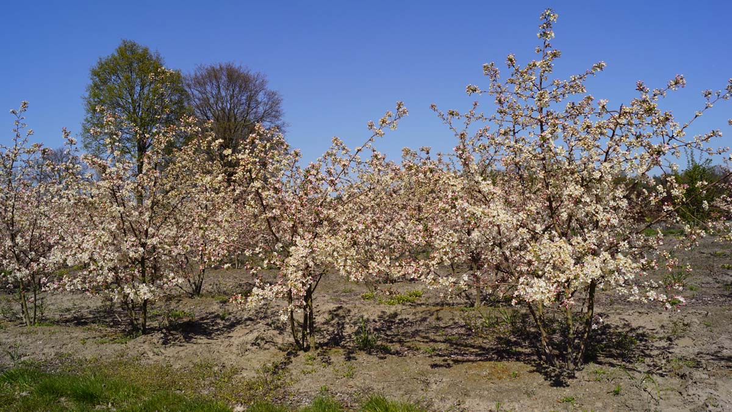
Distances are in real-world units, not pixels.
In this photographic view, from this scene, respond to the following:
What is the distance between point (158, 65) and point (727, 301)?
99.3ft

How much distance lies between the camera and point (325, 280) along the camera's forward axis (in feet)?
49.4

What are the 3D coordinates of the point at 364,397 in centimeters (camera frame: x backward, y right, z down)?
(-622, -2, 273)

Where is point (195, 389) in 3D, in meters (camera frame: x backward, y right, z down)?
(-6.78, -2.65, 2.85)

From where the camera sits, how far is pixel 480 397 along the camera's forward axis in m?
5.91

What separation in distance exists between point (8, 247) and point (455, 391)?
34.0 ft

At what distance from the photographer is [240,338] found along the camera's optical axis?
894 cm

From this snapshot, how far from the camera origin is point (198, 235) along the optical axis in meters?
9.23

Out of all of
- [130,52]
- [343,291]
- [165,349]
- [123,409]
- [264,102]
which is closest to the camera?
[123,409]

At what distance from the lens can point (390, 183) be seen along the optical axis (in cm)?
809

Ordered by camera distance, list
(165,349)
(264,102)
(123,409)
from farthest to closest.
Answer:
(264,102)
(165,349)
(123,409)

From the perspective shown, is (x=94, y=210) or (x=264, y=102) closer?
(x=94, y=210)

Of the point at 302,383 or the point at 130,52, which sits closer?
the point at 302,383

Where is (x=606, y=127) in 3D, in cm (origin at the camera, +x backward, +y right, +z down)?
(-595, 328, -107)

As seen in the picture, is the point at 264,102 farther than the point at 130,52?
Yes

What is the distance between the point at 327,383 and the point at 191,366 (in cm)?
263

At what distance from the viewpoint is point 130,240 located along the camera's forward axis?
27.0 feet

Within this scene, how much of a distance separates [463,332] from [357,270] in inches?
116

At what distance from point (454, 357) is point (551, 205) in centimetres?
301

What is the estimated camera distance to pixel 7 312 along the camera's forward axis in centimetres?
1175

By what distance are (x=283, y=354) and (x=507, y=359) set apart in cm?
396

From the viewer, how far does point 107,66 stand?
2742cm

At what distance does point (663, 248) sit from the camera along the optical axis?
639 inches
